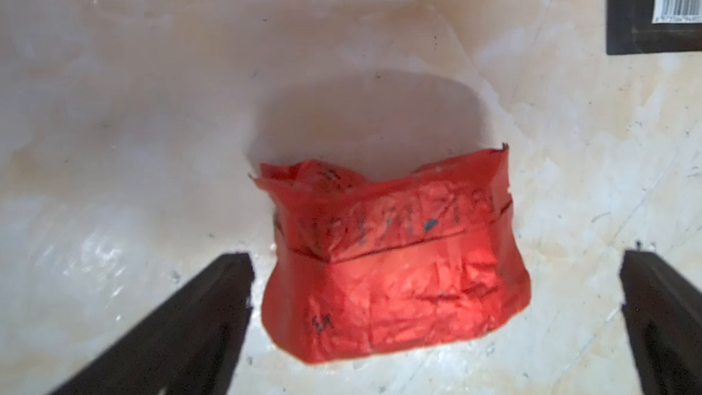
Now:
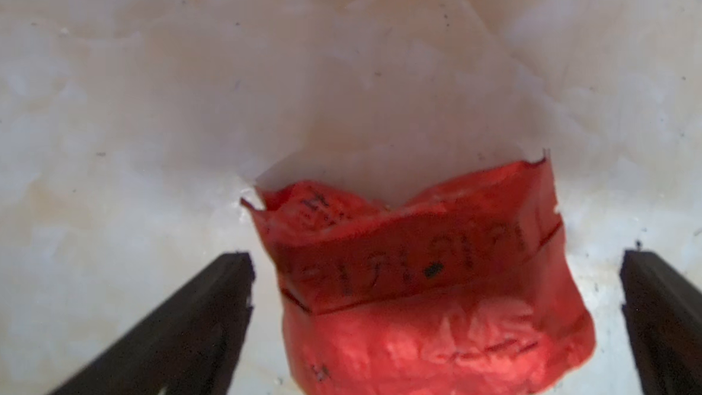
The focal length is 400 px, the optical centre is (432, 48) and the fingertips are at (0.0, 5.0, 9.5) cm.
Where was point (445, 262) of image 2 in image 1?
[440, 218]
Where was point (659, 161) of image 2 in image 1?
[571, 164]
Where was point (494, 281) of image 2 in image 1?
[473, 234]
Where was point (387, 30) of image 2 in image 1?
[389, 41]
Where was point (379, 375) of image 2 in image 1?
[376, 318]
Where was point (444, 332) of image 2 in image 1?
[432, 277]
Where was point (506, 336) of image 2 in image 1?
[477, 281]
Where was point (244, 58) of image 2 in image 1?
[267, 49]
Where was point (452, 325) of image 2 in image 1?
[439, 271]
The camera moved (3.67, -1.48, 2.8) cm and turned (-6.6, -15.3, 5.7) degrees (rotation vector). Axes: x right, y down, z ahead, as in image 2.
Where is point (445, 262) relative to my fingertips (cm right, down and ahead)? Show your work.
Same point in image 1: (440, 218)
Lens distortion: small
Corrected for the turn = (440, 218) rotated by (6.6, 15.3, -5.7) degrees = (562, 165)
Disparity in x = 562 − 445 = 117 px
Pixels from centre = 562 − 432 = 130 px
Depth = (focal length × move right − pixels from centre × move ahead) / disparity = (400 × 3.67 − 130 × 2.8) / 117 = (1468 − 364) / 117 = 1104 / 117 = 9.4 cm
Right of the camera ≈ 0.3 cm
Down from the camera ≈ 4.8 cm
Offset = (right, down, depth) − fingertips = (0.3, 4.8, 9.4) − (0.0, 5.0, 9.5) = (0.3, -0.2, -0.1) cm
Between the fingers? yes
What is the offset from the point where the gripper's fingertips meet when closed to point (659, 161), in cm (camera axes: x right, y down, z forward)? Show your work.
Same point in image 1: (571, 164)
Lens distortion: small
Corrected for the turn = (571, 164) rotated by (6.6, 15.3, -5.7) degrees = (711, 107)
Disparity in y = 107 − 161 = -54 px
Pixels from centre = 107 − 48 = 59 px
Depth = (focal length × move down − pixels from centre × move ahead) / disparity = (400 × (-1.48) − 59 × 2.8) / (-54) = (-592 − 165.2) / (-54) = -757.2 / (-54) = 14.0 cm
Right of the camera ≈ 8.0 cm
Down from the camera ≈ 3.7 cm
Offset = (right, down, depth) − fingertips = (8.0, 3.7, 14.0) − (0.0, 5.0, 9.5) = (8.0, -1.3, 4.5) cm
Between the fingers? no
